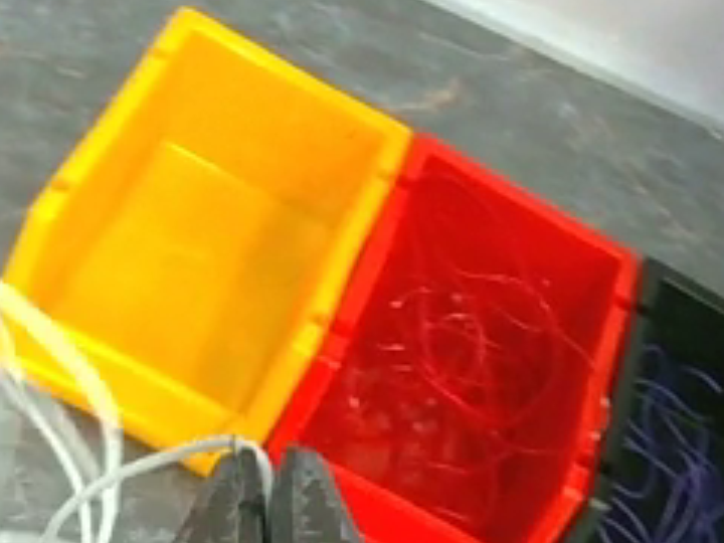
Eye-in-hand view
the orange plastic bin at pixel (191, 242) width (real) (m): 0.12
